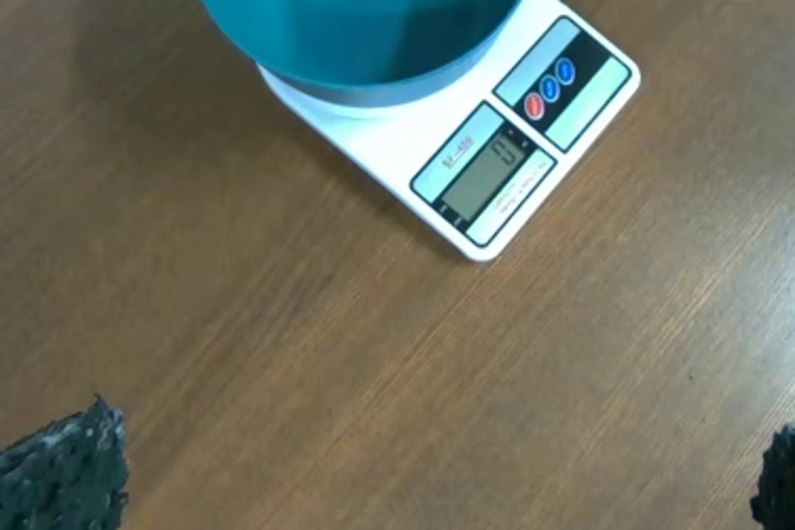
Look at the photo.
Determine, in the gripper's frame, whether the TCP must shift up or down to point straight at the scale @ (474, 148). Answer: In the gripper's own frame, pointing straight at the scale @ (474, 148) requires the gripper to move down.
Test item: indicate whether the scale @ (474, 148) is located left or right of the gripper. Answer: Confirmed: right.
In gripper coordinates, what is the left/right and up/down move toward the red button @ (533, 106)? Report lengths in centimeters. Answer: Move 4.6 cm to the right and 4.7 cm down.
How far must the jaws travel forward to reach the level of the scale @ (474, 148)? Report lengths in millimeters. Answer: Looks like 295 mm.
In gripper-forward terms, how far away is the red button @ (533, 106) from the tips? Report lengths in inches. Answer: About 12.3 in along the axis.
